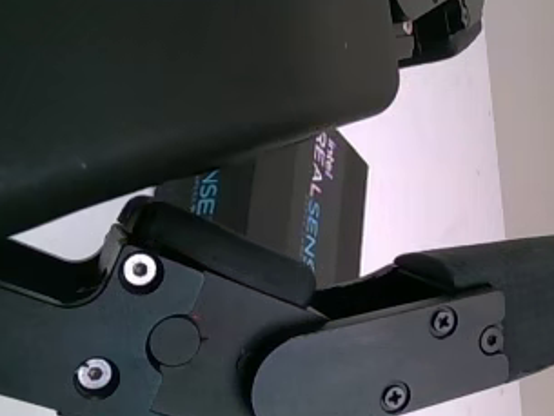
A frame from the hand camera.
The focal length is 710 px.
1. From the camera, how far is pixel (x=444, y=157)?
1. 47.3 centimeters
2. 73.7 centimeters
1. 47.3 centimeters
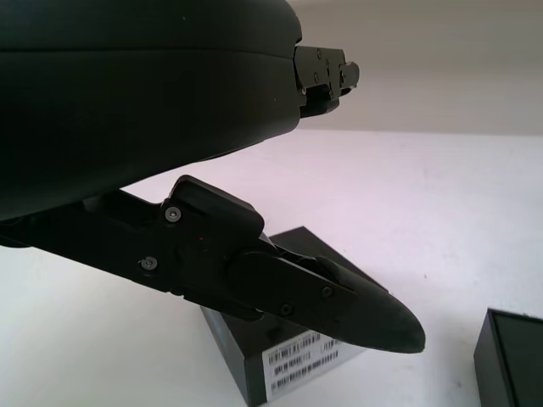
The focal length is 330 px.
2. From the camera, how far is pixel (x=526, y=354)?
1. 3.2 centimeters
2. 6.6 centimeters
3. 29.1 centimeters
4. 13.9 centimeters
4. 13.9 centimeters
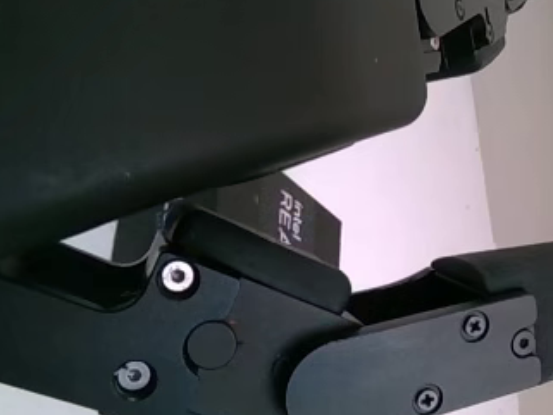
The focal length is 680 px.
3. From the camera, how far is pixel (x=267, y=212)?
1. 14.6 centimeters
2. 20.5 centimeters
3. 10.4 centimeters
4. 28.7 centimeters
2. 20.5 centimeters
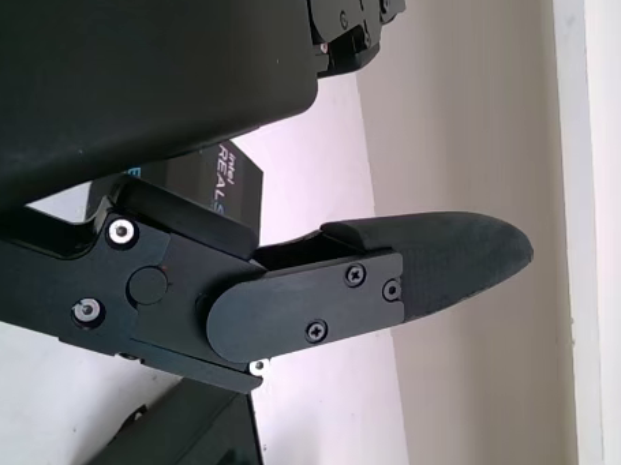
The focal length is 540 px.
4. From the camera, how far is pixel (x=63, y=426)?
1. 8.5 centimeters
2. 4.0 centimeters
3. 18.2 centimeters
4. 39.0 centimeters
3. 18.2 centimeters
